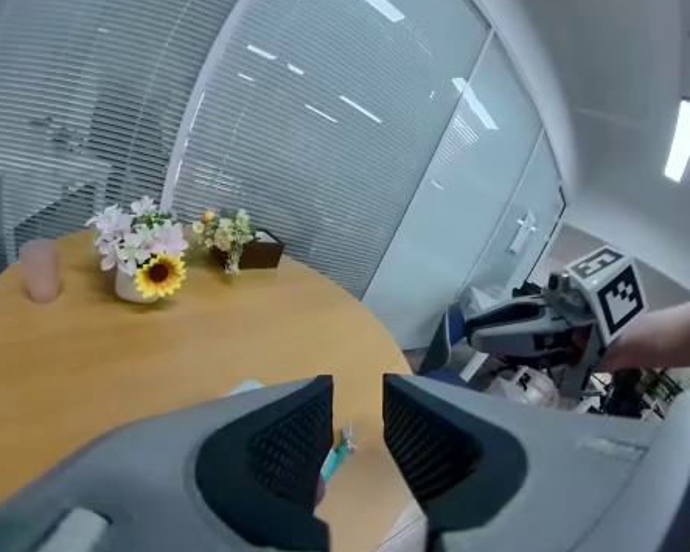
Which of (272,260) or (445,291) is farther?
(445,291)

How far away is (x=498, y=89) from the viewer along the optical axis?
113.1cm

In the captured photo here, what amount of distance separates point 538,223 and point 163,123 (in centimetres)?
364.2

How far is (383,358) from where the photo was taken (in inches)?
24.39

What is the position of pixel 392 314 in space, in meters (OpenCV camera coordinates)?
(0.363, 0.303, 1.774)

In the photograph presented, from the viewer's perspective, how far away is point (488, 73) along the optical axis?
1038mm

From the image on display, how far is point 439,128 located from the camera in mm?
1109

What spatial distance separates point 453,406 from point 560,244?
17.375 ft

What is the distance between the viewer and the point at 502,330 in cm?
20.9

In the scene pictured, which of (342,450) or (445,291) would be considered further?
(445,291)

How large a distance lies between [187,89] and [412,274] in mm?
1604

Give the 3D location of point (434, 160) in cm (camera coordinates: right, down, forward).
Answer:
(51.5, -67.3, 121.6)

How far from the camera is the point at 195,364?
1.199 ft

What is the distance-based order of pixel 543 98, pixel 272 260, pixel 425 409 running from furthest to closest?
pixel 543 98 → pixel 272 260 → pixel 425 409

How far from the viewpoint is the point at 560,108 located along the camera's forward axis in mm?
1537

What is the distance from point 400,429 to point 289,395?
0.168 feet

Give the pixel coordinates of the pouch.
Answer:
(333,454)

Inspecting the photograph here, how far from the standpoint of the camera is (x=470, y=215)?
64.07 inches
